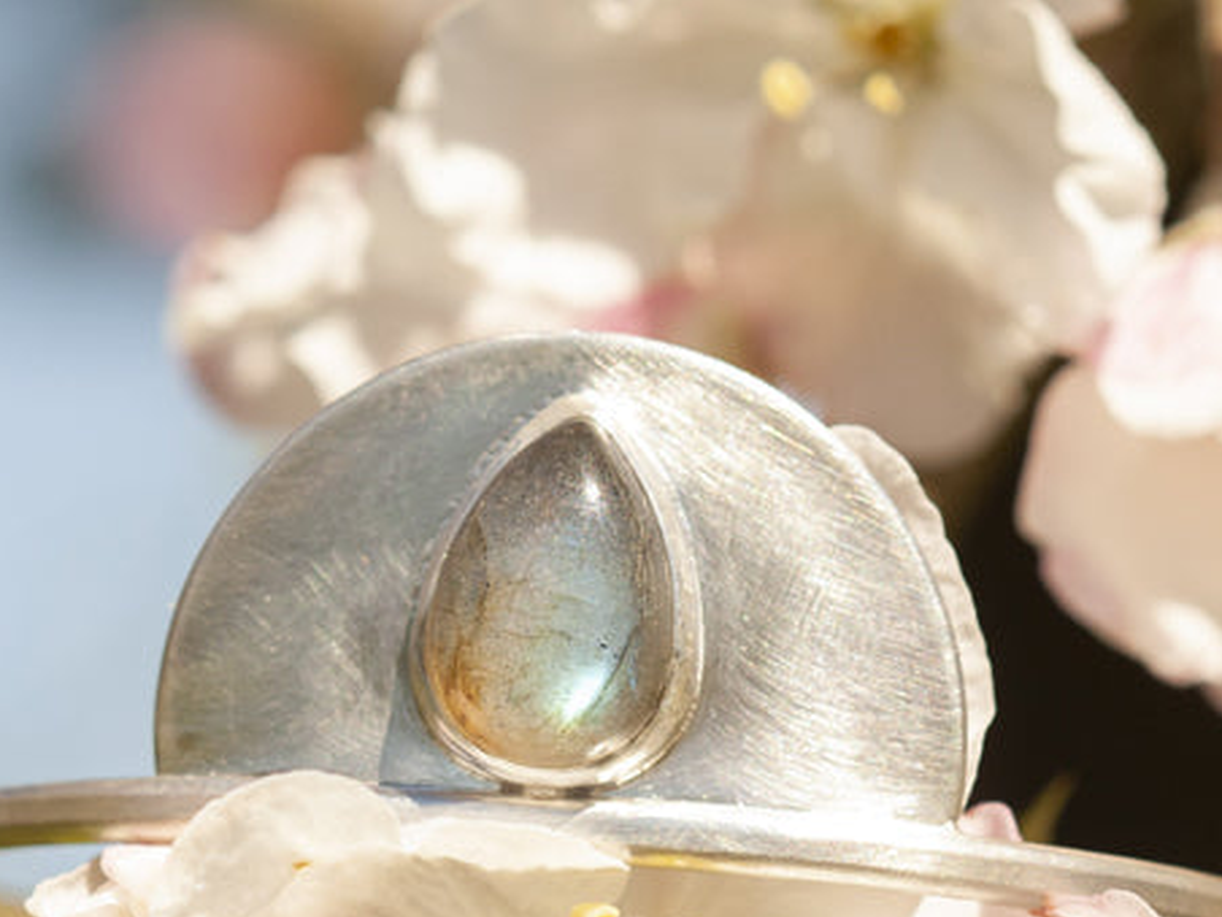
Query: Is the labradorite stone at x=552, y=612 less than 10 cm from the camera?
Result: no
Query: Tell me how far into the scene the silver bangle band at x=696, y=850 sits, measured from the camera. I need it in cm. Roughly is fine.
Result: 16 cm
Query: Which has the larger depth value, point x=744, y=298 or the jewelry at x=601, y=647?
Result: point x=744, y=298
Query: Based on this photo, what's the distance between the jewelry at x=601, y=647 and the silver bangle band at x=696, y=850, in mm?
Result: 9 mm
